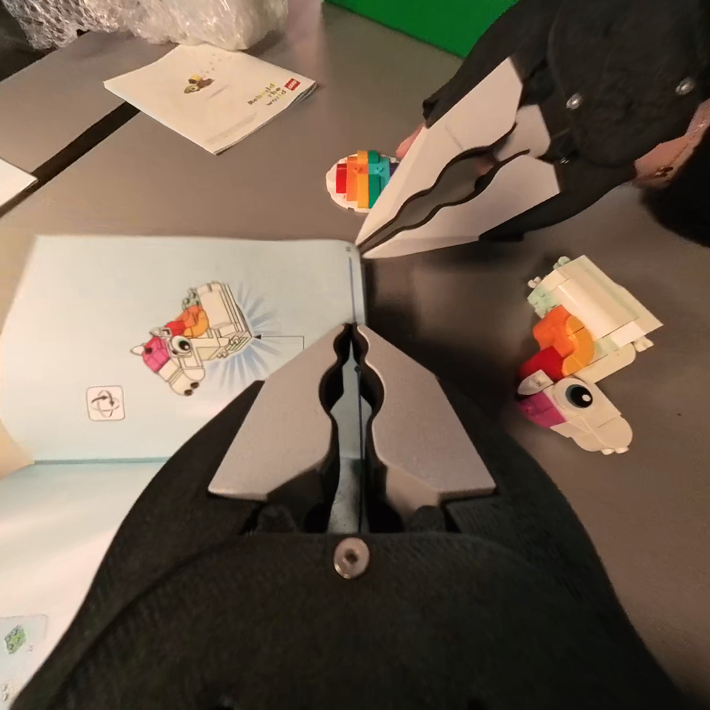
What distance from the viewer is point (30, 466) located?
15.0cm

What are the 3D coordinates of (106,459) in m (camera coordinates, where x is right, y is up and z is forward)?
(-0.122, -0.051, 0.146)

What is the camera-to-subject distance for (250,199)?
8.99 inches

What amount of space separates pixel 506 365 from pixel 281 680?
0.16 meters

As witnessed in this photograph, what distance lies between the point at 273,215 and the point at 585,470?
0.25m

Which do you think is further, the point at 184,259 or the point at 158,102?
the point at 158,102

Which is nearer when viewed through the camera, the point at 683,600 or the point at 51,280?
the point at 683,600

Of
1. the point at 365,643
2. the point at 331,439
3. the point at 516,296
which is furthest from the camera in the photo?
the point at 516,296

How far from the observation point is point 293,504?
0.07 m

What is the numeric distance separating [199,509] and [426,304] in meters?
0.16

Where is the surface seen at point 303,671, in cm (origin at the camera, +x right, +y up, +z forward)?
(-0.7, -4.2, 3.9)

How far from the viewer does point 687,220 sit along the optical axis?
0.686 feet

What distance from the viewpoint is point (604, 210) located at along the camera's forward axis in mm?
215

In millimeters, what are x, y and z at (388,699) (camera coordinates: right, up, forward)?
(4, -43, 37)

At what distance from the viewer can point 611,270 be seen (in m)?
0.19

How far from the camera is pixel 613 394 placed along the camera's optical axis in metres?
0.16

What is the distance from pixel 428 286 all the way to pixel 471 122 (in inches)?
3.28

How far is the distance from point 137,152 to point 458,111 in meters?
0.27

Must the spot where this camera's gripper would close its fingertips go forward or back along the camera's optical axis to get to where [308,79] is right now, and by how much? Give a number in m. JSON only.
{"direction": "forward", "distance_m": 0.131}

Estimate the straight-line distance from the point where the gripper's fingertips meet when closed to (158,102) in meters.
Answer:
0.32

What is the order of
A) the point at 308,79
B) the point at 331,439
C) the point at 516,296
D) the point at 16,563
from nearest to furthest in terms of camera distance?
the point at 331,439
the point at 16,563
the point at 516,296
the point at 308,79

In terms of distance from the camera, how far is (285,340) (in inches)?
6.29

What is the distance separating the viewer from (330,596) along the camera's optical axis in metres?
0.05

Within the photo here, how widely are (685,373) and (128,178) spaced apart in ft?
1.32

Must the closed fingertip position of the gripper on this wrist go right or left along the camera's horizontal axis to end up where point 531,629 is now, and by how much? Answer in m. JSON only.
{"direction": "right", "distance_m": 0.025}

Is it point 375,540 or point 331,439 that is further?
point 331,439

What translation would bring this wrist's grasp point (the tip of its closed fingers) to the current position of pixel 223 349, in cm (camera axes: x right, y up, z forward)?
(-7.1, -1.2, 0.7)
